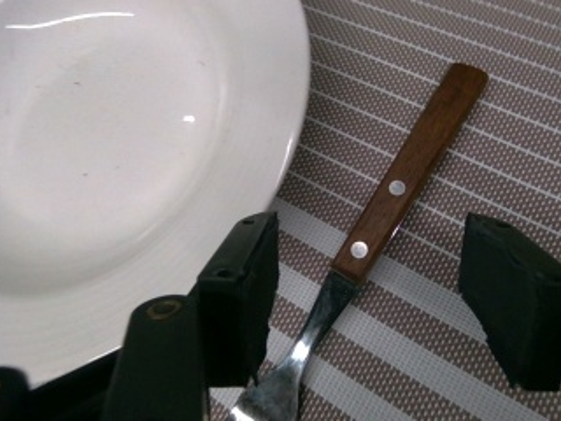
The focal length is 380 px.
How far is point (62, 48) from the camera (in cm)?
19.1
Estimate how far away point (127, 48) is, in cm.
18.6
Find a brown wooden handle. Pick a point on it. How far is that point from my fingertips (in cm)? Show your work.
Where the fingertips would meet: pixel (362, 232), depth ≈ 11.2 cm
Brown wooden handle: pixel (454, 95), depth ≈ 15.1 cm
Forward = object depth - fingertip depth = 15.1 - 11.2 = 3.9 cm
Right of the fingertips ≈ 4.0 cm
Down from the fingertips ≈ -5.2 cm
Straight-line distance = √(forward² + right² + down²) = √(3.9² + 4.0² + (-5.2)²) = 7.6 cm
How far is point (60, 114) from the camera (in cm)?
18.4
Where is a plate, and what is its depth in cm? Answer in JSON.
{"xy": [135, 99], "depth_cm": 17.8}
